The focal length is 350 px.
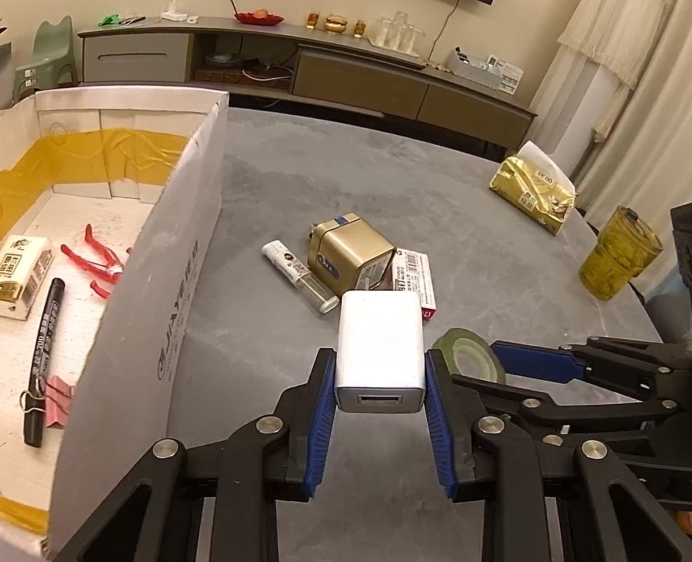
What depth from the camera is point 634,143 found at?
3.976 feet

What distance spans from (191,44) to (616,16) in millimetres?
1935

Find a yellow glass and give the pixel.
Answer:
(618,252)

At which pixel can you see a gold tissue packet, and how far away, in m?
[536,190], 0.463 m

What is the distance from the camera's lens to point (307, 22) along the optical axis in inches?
53.20

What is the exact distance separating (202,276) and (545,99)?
6.045 ft

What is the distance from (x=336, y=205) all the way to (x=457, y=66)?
1.555 m

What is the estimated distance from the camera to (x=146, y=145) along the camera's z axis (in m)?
0.262

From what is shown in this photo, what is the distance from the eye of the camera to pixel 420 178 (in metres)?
0.465

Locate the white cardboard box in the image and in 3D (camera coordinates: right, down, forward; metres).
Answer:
(152, 281), at (-0.089, 0.001, 0.143)

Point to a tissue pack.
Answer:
(16, 275)

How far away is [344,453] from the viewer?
20.1 cm

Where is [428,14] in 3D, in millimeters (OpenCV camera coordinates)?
(381, -1331, 1334)

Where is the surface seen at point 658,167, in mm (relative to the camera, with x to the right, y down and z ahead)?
(1481, -536, 1101)

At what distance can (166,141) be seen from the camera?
0.263 m

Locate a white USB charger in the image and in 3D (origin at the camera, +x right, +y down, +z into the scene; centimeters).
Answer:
(380,346), at (1.1, 2.2, 11.5)

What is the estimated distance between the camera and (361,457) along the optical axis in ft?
0.662

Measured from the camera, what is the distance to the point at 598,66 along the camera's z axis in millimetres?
1087

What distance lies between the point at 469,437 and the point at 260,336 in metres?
0.196

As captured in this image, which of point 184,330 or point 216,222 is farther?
point 216,222

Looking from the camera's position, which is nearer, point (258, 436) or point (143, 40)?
point (258, 436)

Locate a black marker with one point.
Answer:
(42, 360)

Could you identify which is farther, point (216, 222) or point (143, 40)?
point (143, 40)
